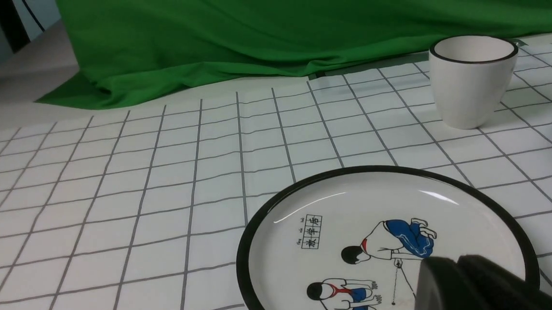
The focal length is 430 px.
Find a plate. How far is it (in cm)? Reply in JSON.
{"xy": [341, 236], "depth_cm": 32.0}
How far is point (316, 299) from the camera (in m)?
0.276
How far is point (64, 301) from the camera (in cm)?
30.8
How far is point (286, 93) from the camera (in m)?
0.552
